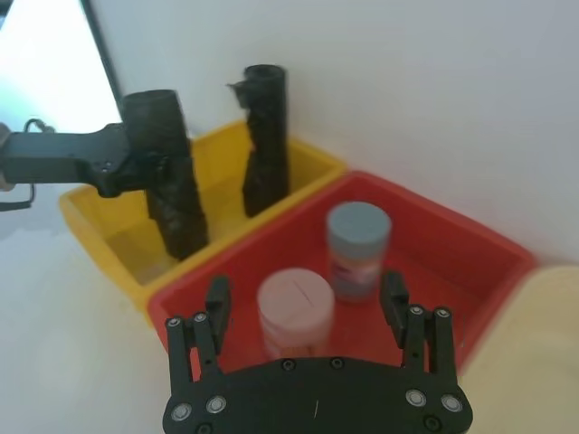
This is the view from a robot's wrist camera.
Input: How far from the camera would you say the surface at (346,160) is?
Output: 0.383 m.
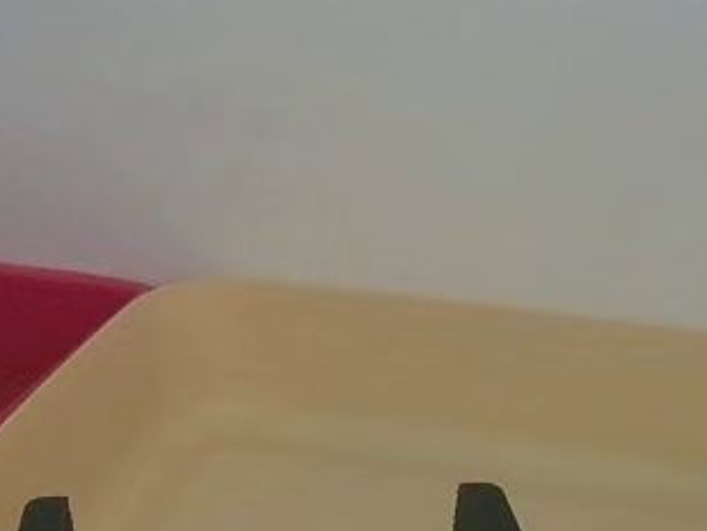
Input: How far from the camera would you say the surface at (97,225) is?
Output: 0.461 m.
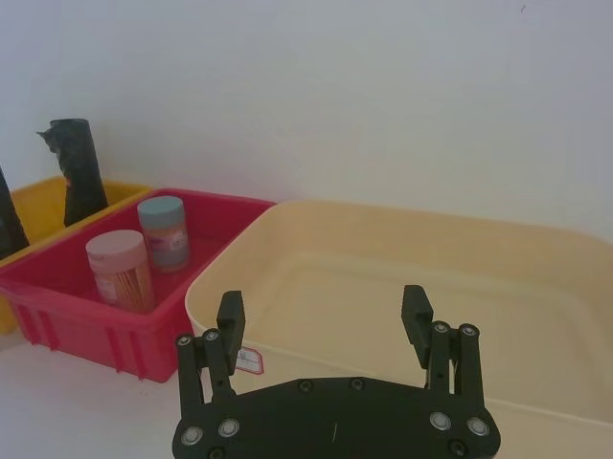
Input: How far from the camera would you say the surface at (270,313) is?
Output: 0.384 m.
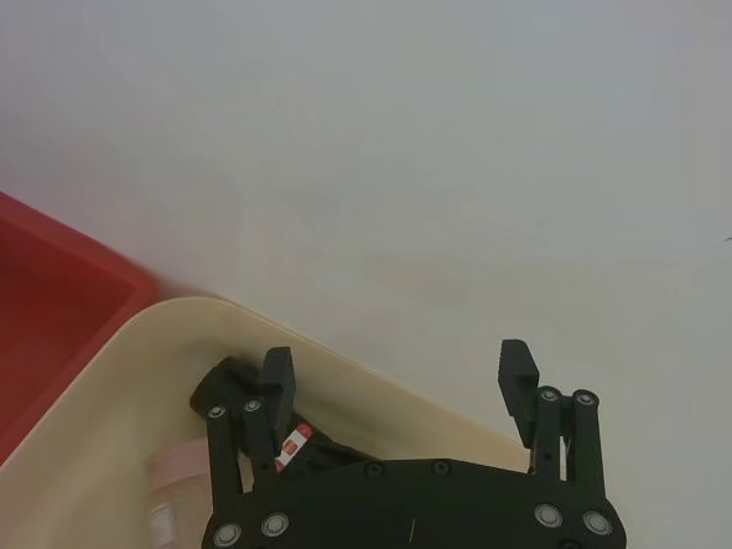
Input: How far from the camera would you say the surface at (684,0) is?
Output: 0.135 m.
